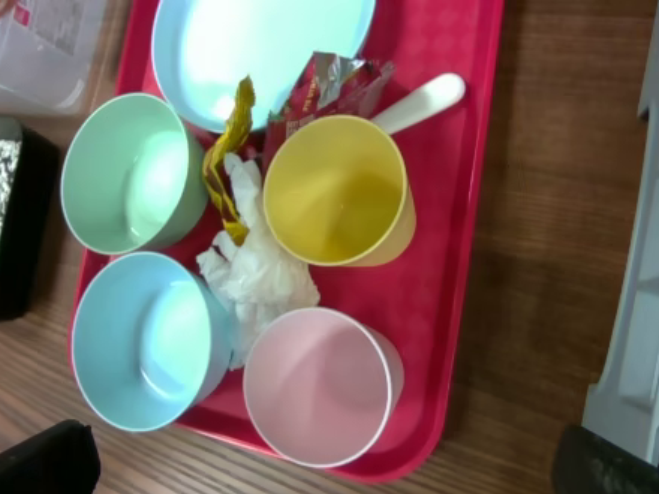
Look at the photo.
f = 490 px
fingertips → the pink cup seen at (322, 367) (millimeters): 213
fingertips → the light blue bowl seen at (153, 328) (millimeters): 309
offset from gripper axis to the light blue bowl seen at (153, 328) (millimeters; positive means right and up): -131, -127
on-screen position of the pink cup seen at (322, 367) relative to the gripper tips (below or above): above
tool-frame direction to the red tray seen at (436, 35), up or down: up
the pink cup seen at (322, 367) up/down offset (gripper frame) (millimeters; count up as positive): -113
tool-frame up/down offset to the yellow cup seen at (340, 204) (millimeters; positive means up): -20
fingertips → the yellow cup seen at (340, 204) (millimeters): 229
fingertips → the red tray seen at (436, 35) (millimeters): 304
